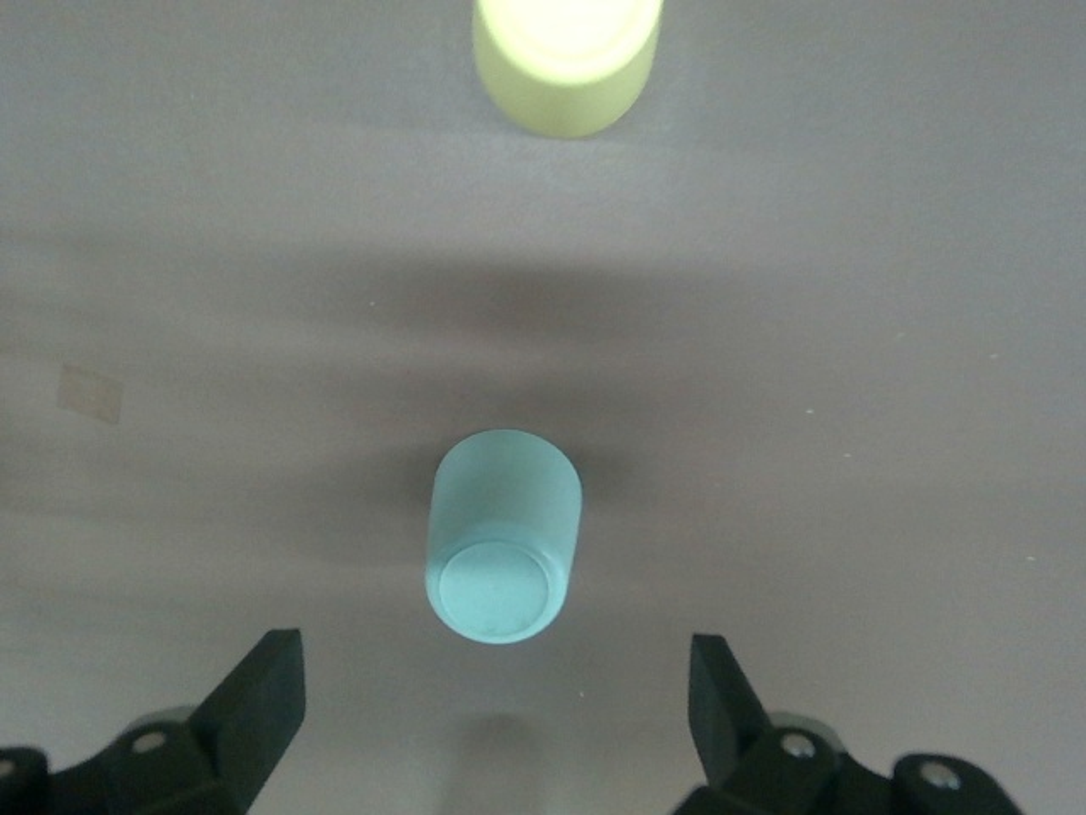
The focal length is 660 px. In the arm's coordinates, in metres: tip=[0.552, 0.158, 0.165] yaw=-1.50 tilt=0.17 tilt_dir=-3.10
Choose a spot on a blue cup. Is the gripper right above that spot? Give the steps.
Blue cup: at (506, 488)
Going straight down, the gripper lands at: (522, 447)
Gap right in the image ≈ -0.005 m
Gap up in the image ≈ -0.006 m
Image right, in the arm's axes = (cos(yaw), sin(yaw)) = (cos(-1.50), sin(-1.50)) = (0.071, -0.997)
Image up, in the arm's axes = (-sin(yaw), cos(yaw)) = (0.997, 0.071)
Move = gap right * image right + gap up * image up = -0.005 * (0.071, -0.997) + (-0.006) * (0.997, 0.071) = (-0.006, 0.005) m
Goal = tip + move = (0.552, 0.158) + (-0.006, 0.005) = (0.546, 0.163) m
Distance to move = sqrt((-0.006)^2 + 0.005^2) = 0.008 m
Lined up (within 0.02 m)? 0.008 < 0.02, so yes
